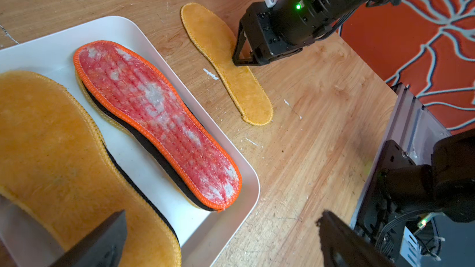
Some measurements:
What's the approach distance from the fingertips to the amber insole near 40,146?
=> 7.1 centimeters.
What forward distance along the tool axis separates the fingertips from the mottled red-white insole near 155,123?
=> 12.1 centimeters.
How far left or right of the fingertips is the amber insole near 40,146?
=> 15.3 centimeters left.
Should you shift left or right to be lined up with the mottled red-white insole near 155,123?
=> Left.
